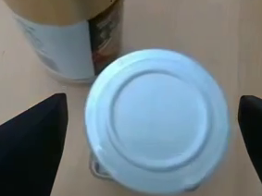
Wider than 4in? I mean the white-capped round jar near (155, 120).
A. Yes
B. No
B
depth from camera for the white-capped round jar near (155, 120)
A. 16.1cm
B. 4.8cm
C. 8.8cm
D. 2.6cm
C
